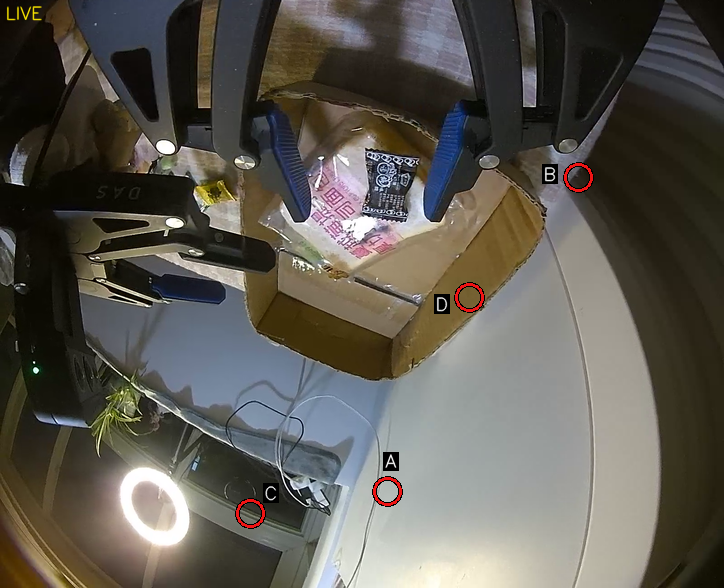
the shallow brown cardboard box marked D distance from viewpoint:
7.6 inches
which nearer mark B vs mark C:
mark B
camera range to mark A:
13.0 inches
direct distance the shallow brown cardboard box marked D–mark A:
12.9 inches
